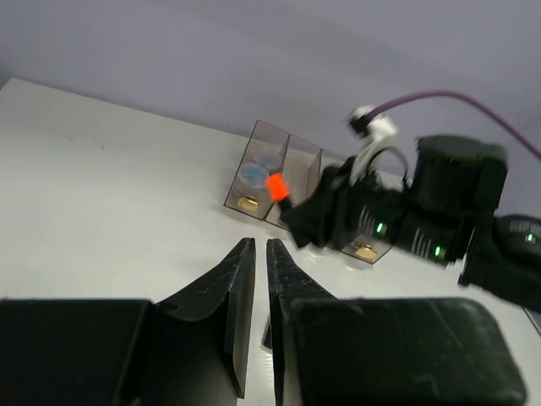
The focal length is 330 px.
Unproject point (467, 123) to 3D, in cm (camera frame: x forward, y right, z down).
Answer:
(82.4, 48.8, -21.3)

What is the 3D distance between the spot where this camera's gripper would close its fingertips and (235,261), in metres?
0.04

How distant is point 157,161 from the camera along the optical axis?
0.60m

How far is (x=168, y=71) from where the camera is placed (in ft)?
2.09

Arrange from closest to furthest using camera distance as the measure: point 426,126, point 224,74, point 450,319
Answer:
point 450,319 < point 224,74 < point 426,126

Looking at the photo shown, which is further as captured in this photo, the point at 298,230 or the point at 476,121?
the point at 476,121

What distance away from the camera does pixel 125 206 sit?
20.30 inches

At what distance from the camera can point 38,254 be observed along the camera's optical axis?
16.47 inches

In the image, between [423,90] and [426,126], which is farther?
[426,126]

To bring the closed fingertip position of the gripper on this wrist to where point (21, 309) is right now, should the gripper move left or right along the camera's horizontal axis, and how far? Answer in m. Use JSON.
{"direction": "left", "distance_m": 0.020}

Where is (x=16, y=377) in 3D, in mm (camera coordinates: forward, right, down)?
(30, -23, 15)

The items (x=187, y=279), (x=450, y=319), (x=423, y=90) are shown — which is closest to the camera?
(x=450, y=319)

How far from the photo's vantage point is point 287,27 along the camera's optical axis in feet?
1.98

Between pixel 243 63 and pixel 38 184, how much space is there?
41.4 cm

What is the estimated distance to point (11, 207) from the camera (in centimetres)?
44.4

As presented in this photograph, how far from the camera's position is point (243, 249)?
0.13 meters

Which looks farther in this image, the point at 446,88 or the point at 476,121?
the point at 476,121

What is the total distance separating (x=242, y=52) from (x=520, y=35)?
568 millimetres

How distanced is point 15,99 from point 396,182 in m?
0.86

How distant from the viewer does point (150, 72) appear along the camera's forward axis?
25.00 inches

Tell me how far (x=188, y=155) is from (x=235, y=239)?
0.21 metres

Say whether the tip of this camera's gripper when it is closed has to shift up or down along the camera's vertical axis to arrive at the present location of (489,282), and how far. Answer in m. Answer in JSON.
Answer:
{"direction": "down", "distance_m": 0.048}

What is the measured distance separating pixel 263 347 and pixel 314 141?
0.51m

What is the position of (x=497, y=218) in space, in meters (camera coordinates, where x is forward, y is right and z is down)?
(0.304, 0.209, 0.010)

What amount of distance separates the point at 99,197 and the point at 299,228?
0.32 m

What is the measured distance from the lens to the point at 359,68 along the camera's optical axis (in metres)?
0.68

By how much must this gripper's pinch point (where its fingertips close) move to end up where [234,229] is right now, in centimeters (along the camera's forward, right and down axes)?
(42.3, -6.0, 2.1)
